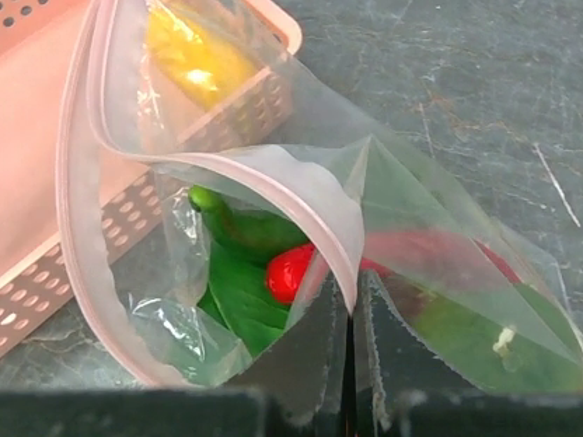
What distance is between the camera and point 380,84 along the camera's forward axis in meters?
0.45

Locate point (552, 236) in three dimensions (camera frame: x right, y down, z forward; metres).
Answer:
(0.179, 0.012, 0.398)

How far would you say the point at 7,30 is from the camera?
0.46 m

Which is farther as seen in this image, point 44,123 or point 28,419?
point 44,123

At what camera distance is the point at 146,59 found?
0.638 feet

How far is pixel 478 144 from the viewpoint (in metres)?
0.43

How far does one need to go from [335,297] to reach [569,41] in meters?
0.42

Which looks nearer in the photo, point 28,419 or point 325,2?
point 28,419

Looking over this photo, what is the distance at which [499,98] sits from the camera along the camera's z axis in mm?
440

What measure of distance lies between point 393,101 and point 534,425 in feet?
1.41

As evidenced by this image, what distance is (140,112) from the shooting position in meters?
0.19

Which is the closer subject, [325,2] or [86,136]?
[86,136]

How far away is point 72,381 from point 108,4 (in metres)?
0.27

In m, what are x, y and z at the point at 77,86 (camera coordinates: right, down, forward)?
(-0.062, -0.039, 0.185)

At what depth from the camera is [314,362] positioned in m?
0.09

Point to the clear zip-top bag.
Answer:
(231, 196)

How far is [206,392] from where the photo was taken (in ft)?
0.12

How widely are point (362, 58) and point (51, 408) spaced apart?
450mm
